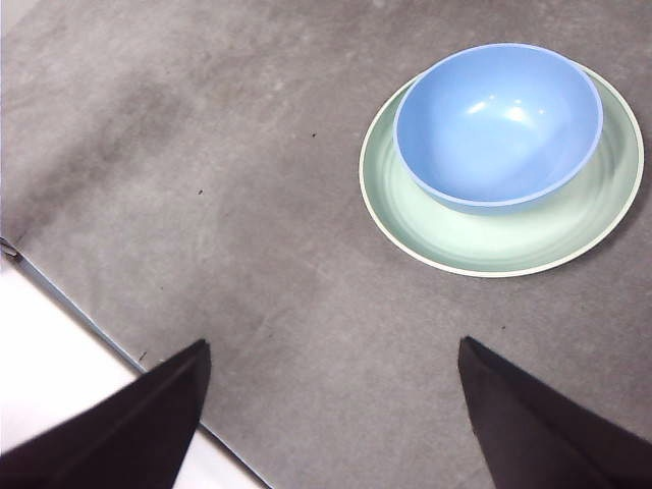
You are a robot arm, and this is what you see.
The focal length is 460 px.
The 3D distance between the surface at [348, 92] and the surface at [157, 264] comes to 24.0 centimeters.
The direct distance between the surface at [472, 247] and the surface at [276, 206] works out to 17.1 centimeters.
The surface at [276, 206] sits 40.8 centimeters from the camera.
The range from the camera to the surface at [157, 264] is 42.0 centimeters.
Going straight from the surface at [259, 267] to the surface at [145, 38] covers 36.6 centimeters.
